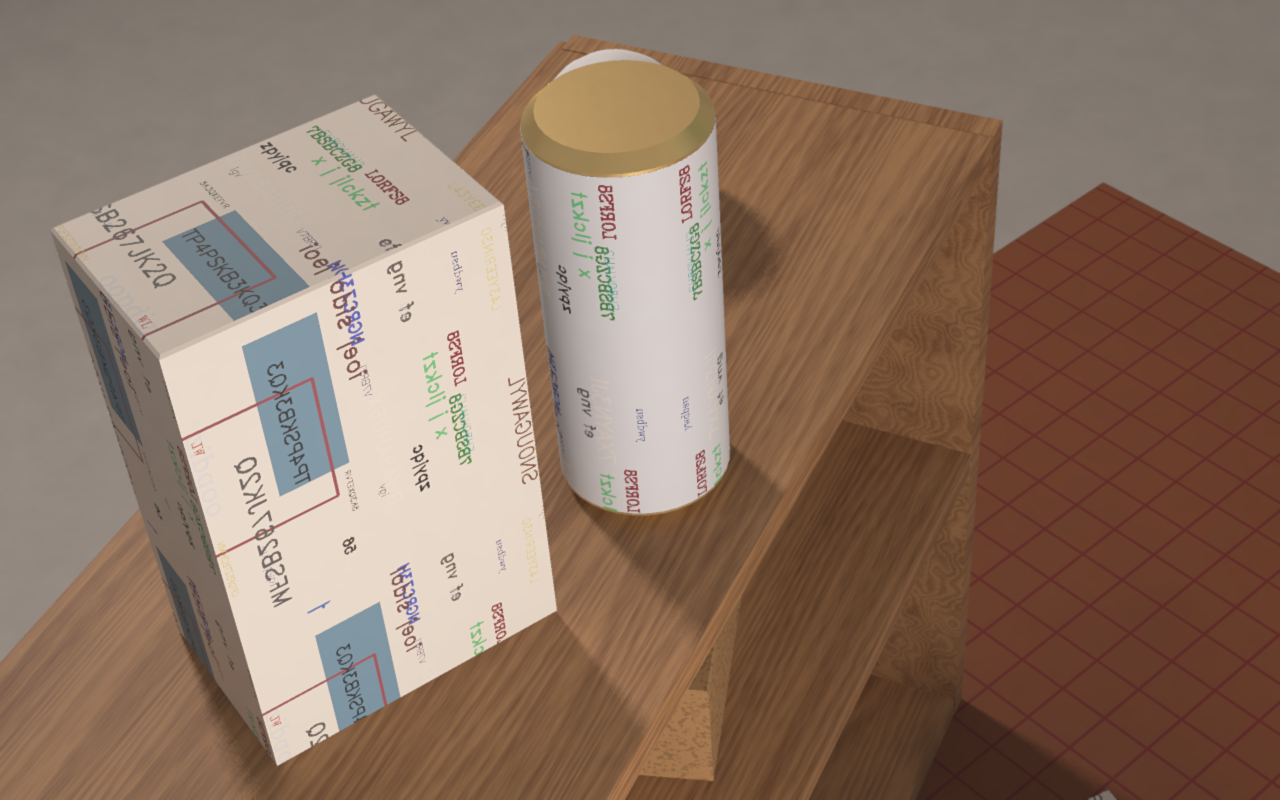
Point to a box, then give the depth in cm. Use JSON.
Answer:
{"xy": [321, 414], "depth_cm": 48.6}

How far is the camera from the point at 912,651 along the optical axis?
3.139 ft

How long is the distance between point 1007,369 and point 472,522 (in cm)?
67.4

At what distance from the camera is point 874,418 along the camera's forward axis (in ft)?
2.851

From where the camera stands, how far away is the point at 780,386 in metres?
0.651

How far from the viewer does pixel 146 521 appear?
1.812 ft

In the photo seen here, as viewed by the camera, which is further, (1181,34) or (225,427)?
(1181,34)

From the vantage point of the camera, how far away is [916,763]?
0.939 m

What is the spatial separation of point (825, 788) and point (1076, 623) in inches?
6.74

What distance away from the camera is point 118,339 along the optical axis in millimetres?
477

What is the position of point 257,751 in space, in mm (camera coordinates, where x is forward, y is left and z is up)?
(551, 106, -97)

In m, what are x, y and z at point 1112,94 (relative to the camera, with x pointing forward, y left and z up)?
(2.595, -0.614, 0.397)

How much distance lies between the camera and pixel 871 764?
94.0cm

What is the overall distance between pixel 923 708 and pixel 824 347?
350mm

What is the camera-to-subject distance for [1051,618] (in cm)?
101.6

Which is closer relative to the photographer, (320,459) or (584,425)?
(320,459)

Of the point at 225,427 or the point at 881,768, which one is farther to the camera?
the point at 881,768

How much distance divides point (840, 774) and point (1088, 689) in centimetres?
13.7
